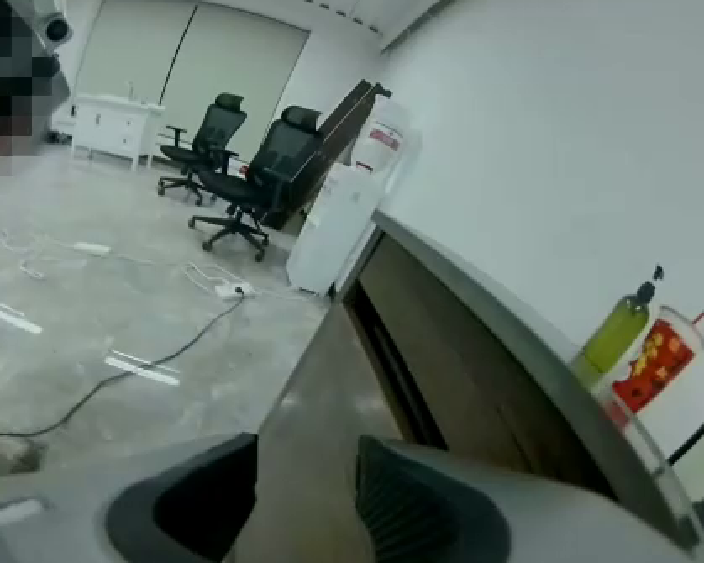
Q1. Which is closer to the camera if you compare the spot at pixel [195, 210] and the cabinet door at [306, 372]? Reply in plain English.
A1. Pretty sure it's the cabinet door at [306, 372].

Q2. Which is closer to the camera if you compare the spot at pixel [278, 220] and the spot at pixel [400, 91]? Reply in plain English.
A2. Pretty sure it's the spot at pixel [400, 91].

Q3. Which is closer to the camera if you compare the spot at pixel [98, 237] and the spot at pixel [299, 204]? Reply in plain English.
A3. Pretty sure it's the spot at pixel [98, 237].

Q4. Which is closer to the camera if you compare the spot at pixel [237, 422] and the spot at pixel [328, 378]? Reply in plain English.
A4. Pretty sure it's the spot at pixel [328, 378].

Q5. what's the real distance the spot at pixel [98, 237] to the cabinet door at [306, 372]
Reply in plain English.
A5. Around 4.9 ft, point to point.

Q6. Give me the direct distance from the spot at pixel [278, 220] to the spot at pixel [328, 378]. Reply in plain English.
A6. Around 7.9 ft.

